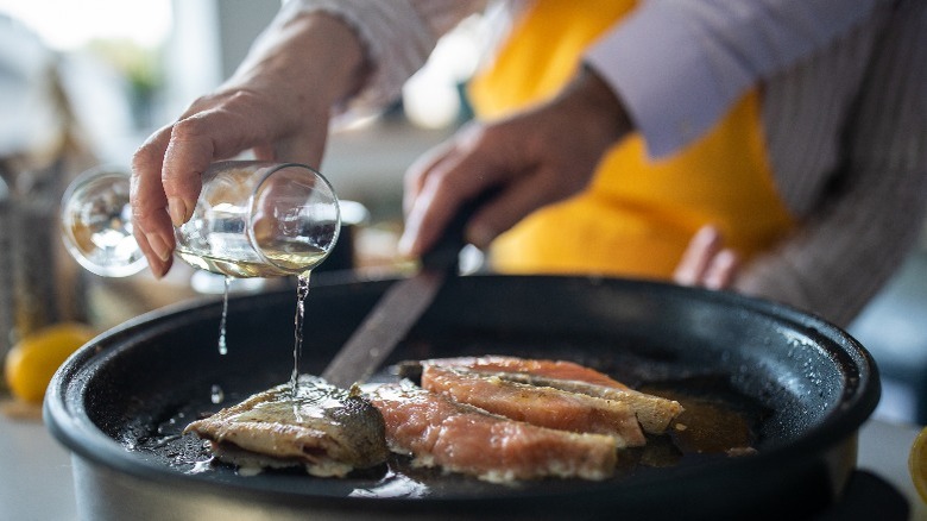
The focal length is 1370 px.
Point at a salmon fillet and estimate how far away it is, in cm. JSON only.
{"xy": [572, 382], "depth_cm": 59.6}
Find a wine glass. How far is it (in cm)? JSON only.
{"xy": [218, 223], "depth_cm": 54.3}
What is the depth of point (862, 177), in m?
0.852
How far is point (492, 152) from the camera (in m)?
0.727
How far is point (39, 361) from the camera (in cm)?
77.0
